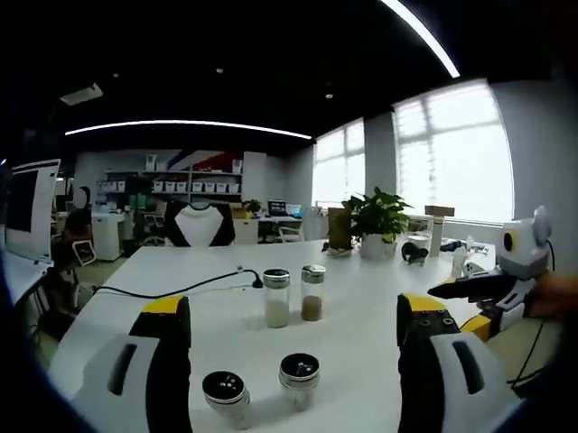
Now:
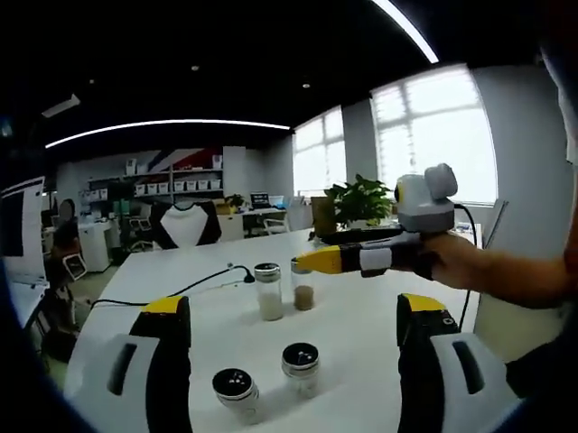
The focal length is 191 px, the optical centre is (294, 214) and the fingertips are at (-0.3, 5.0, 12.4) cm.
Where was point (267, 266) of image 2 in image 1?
[277, 272]
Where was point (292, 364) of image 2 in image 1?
[289, 375]
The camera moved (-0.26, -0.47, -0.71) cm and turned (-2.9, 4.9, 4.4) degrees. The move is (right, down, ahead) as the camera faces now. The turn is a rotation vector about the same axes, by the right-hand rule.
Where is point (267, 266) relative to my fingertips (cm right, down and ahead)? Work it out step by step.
Same point in image 1: (277, 272)
Lens distortion: small
With the camera's turn undone = (277, 272) rotated by (2.9, -4.9, -4.4) degrees = (265, 264)
Parallax in x = 265 − 267 = -2 px, too small to triangulate
Depth by eye ≈ 38.2 cm
Right of the camera ≈ -5.6 cm
Down from the camera ≈ 10.8 cm
From the fingertips = (right, down, depth) − fingertips = (-5.6, 10.8, 38.2) − (-0.3, 5.0, 12.4) = (-5.3, 5.8, 25.8) cm
Between the fingers? no
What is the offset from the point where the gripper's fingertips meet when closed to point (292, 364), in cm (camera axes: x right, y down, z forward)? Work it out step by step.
Same point in image 1: (289, 375)
Lens distortion: too large to triangulate
Depth by eye ≈ 16.0 cm
Right of the camera ≈ -0.3 cm
Down from the camera ≈ 16.4 cm
From the fingertips = (right, down, depth) − fingertips = (-0.3, 16.4, 16.0) − (-0.3, 5.0, 12.4) = (0.0, 11.4, 3.6) cm
Between the fingers? no
